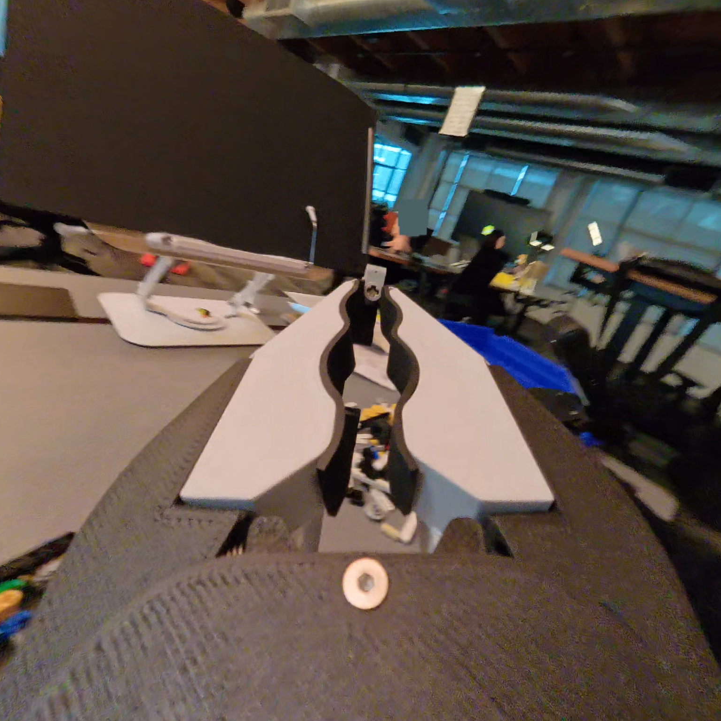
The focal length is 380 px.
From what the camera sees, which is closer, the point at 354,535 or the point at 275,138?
the point at 354,535

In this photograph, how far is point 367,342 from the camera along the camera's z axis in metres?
0.138

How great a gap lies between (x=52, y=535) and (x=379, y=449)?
0.286 meters

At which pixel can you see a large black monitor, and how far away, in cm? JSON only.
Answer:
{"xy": [155, 119], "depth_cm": 39.8}

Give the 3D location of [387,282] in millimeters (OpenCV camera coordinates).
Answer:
(235, -702, 3226)

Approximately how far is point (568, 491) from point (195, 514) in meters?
0.063

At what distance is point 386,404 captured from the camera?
0.546 meters

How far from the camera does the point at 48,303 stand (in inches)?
19.36

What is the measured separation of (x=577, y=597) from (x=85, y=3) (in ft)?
1.862

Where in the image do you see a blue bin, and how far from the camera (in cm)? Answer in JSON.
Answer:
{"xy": [507, 353], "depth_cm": 78.2}

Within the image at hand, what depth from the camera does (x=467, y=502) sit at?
0.067 m

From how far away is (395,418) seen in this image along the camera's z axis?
0.266 feet

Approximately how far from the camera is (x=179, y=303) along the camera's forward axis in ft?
2.011

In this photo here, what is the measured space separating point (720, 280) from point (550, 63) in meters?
4.213

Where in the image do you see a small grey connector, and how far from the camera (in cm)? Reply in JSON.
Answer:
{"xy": [373, 282], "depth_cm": 13.4}

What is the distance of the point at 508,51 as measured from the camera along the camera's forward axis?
13.012ft

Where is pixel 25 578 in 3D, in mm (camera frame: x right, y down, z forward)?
(-170, 108, 210)

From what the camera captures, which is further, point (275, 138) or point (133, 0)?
point (275, 138)

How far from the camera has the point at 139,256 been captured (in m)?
2.900

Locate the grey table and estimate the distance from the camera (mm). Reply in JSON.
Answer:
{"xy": [43, 412], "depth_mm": 333}

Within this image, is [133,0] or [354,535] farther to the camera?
[133,0]
